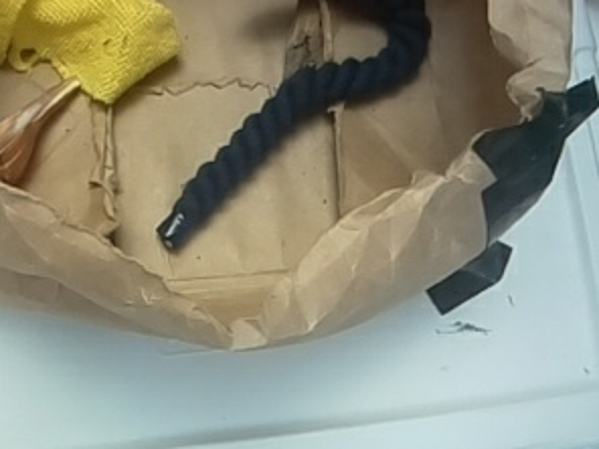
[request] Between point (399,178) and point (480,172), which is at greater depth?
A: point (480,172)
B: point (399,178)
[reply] B
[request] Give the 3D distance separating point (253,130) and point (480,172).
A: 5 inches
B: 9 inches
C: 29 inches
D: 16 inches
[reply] A
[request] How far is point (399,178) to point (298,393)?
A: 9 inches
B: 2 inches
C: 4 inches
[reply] C
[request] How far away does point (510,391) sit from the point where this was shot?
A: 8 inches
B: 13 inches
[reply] B
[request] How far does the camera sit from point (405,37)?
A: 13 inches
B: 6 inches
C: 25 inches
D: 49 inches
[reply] A
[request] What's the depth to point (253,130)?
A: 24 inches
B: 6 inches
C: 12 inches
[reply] C
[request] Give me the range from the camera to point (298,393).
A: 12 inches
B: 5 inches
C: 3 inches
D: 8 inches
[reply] A
